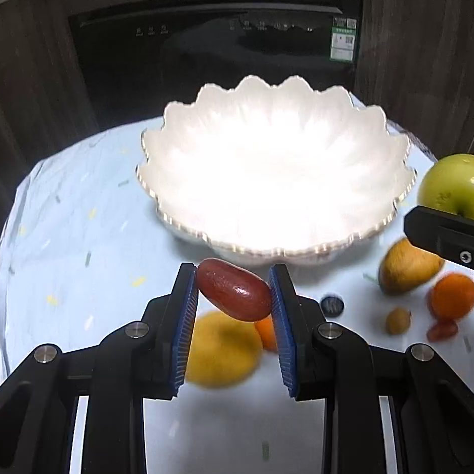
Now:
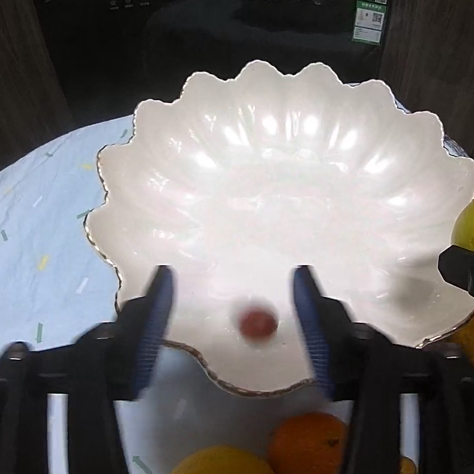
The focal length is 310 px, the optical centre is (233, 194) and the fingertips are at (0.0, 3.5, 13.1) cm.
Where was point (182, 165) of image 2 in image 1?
[198, 148]
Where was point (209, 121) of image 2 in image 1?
[216, 118]
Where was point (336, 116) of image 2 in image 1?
[309, 114]
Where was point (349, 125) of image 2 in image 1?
[319, 120]
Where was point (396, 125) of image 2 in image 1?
[353, 118]
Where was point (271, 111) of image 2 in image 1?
[262, 112]
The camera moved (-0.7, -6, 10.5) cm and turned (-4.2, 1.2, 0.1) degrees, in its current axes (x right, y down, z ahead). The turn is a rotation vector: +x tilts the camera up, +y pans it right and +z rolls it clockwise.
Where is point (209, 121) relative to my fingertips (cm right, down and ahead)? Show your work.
In image 1: (216, 118)
Lens distortion: small
With the camera's turn undone = (216, 118) rotated by (4.2, -1.2, -0.1) degrees = (209, 93)
Parallax in y = 93 - 121 = -28 px
Pixels from centre = 93 - 194 = -101 px
Depth = (focal length · move down - pixels from centre · move ahead) / parallax = (310 · (-6) - (-101) · 10.5) / (-28) = (-1860 - (-1060.5)) / (-28) = -799.5 / (-28) = 28.6 cm
Right of the camera ≈ -2.3 cm
Down from the camera ≈ -6.9 cm
From the fingertips = (right, down, depth) - fingertips = (-2.3, -6.9, 28.6) - (0.0, 3.5, 13.1) = (-2.3, -10.4, 15.5) cm
Between the fingers? no
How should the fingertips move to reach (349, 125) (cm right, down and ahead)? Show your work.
In image 1: (319, 120)
Lens distortion: too large to triangulate
Depth by eye ≈ 28.2 cm
Right of the camera ≈ 11.4 cm
Down from the camera ≈ -6.7 cm
From the fingertips = (right, down, depth) - fingertips = (11.4, -6.7, 28.2) - (0.0, 3.5, 13.1) = (11.4, -10.2, 15.1) cm
Between the fingers? no
